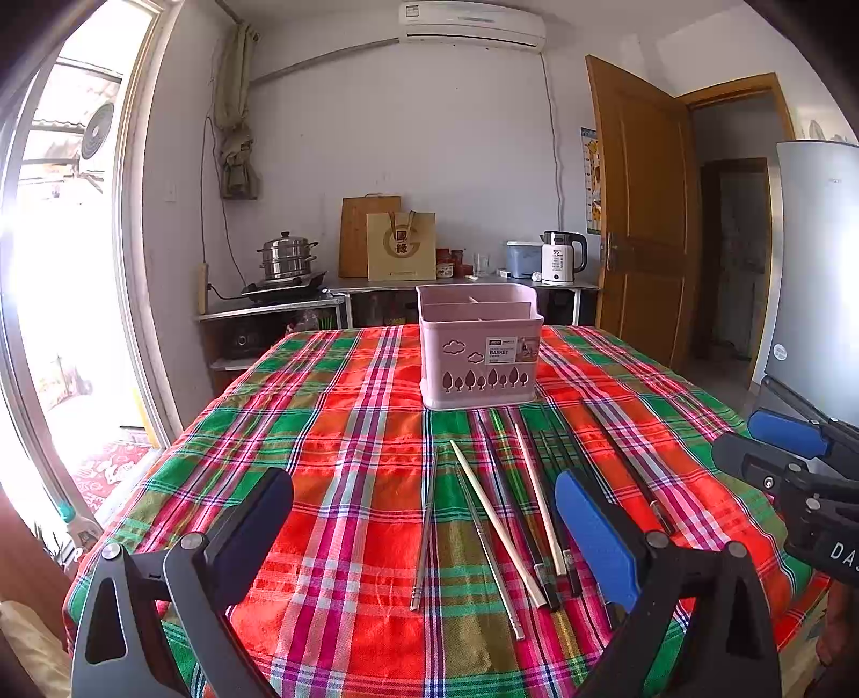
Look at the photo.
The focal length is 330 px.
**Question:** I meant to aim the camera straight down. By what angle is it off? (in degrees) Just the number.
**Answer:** 71

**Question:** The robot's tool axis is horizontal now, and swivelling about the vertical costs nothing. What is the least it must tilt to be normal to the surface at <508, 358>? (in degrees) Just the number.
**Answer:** 2

